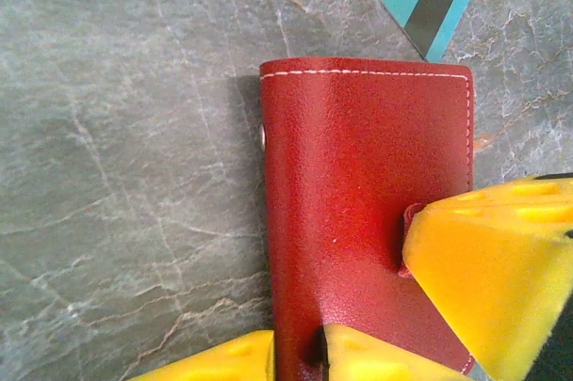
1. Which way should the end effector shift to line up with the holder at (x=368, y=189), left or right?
right
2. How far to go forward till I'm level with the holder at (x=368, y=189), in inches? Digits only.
0.6
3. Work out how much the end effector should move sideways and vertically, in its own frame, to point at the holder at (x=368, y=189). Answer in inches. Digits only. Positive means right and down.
0.6, -1.4
